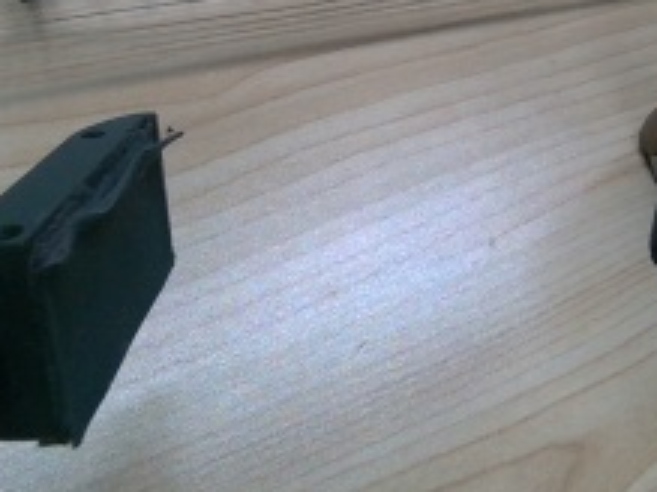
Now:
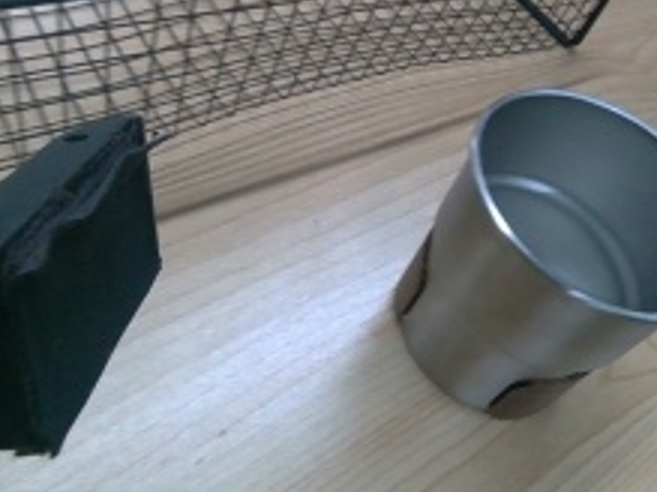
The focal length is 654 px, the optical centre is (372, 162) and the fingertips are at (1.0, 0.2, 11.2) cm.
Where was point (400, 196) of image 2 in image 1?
[629, 50]
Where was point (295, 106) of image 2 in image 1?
out of view
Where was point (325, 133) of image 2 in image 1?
out of view
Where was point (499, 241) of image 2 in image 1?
out of view
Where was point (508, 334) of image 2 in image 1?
out of view
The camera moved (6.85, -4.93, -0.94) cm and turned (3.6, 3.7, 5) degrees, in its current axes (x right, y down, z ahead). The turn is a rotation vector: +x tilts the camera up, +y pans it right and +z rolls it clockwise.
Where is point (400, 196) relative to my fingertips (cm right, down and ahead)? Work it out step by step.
In image 1: (629, 50)
Lens distortion: small
Without the rotation = (629, 50) rotated by (-3.6, -3.7, -5) degrees = (571, 74)
Disparity in x = 571 − 400 = 171 px
Pixels from centre = 571 − 372 = 199 px
Depth = (focal length × move right − pixels from centre × move ahead) / disparity = (654 × 6.85 − 199 × (-0.94)) / 171 = (4479.9 − (-187.06)) / 171 = 4666.96 / 171 = 27.3 cm
Right of the camera = (x − centre x) × depth / focal length = (400 − 372) × 27.3 / 654 = 1.2 cm
Down from the camera = (y − centre y) × depth / focal length = (196 − 162) × 27.3 / 654 = 1.4 cm
From the fingertips = (right, down, depth) − fingertips = (1.2, 1.4, 27.3) − (1.0, 0.2, 11.2) = (0.2, 1.2, 16.1) cm
Would the fingertips close on that exact spot? no
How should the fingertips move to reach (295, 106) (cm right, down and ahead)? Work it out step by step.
In image 1: out of view, so can't triangulate
Estimated depth ≈ 28.8 cm
Right of the camera = (x − centre x) × depth / focal length = (295 − 372) × 28.8 / 654 = -3.4 cm
Down from the camera = (y − centre y) × depth / focal length = (106 − 162) × 28.8 / 654 = -2.5 cm
From the fingertips = (right, down, depth) − fingertips = (-3.4, -2.5, 28.8) − (1.0, 0.2, 11.2) = (-4.4, -2.7, 17.6) cm
Would the fingertips close on that exact spot? no
